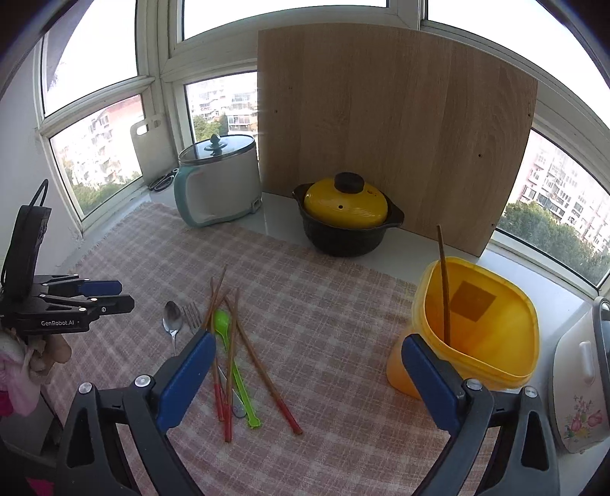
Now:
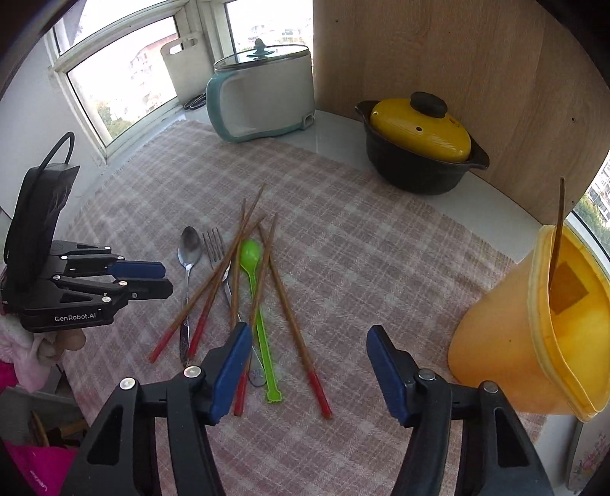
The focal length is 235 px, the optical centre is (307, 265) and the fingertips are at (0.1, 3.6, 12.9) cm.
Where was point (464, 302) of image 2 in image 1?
[394, 333]
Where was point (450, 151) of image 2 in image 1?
[370, 218]
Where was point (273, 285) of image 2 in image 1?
[241, 342]
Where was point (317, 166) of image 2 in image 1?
[265, 246]
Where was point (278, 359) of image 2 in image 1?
[253, 395]
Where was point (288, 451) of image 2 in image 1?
[273, 465]
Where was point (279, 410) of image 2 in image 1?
[260, 433]
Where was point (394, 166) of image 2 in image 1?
[325, 240]
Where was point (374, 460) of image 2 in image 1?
[345, 462]
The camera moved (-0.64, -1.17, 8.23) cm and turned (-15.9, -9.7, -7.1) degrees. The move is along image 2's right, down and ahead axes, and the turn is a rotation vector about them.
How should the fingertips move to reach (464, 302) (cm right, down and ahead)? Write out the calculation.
Same point in image 1: (394, 333)
Lens distortion: too large to triangulate
Estimated depth ≈ 21.4 cm
Right of the camera ≈ 17.3 cm
Down from the camera ≈ 4.1 cm
From the fingertips = (right, down, depth) − fingertips = (17.3, 4.1, 21.4) − (0.1, 3.6, 12.9) = (17.2, 0.5, 8.5) cm
Would the fingertips close on that exact spot? no
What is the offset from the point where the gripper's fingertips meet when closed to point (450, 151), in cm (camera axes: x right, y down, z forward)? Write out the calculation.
Same point in image 1: (370, 218)
Lens distortion: too large to triangulate
Estimated depth ≈ 21.5 cm
Right of the camera ≈ 17.0 cm
Down from the camera ≈ -13.4 cm
From the fingertips = (right, down, depth) − fingertips = (17.0, -13.4, 21.5) − (0.1, 3.6, 12.9) = (16.9, -17.0, 8.6) cm
Would the fingertips close on that exact spot? no
